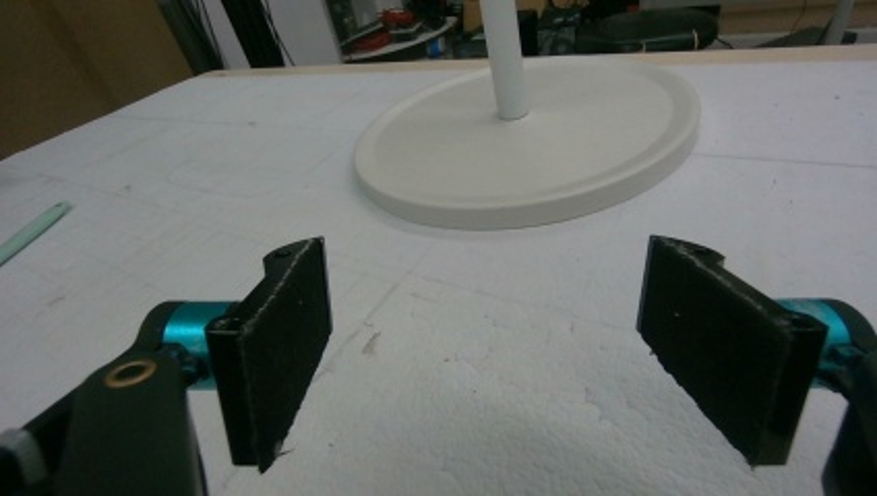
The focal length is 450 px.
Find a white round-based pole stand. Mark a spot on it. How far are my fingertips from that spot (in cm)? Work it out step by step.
Where the fingertips would meet: at (473, 273), depth ≈ 11.2 cm
White round-based pole stand: at (464, 170), depth ≈ 23.5 cm
Ahead = object depth − fingertip depth = 23.5 − 11.2 = 12.3 cm
Right of the fingertips ≈ 0.5 cm
Down from the fingertips ≈ -4.7 cm
Straight-line distance = √(ahead² + right² + down²) = √(12.3² + 0.5² + (-4.7)²) = 13.2 cm
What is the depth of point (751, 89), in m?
0.261
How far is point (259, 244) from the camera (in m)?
0.244
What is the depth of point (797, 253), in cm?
15.8
